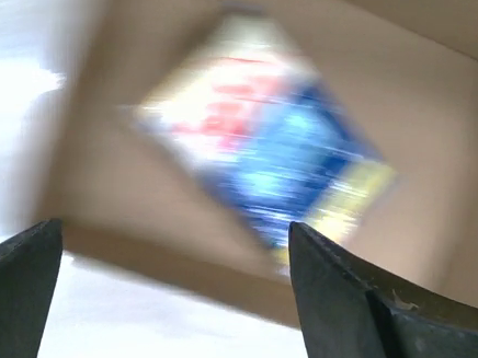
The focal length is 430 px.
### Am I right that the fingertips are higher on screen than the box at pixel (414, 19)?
no

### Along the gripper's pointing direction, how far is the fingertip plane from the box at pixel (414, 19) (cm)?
15.0 cm

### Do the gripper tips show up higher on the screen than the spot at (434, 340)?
yes

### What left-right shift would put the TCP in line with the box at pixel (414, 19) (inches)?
5.5 in right

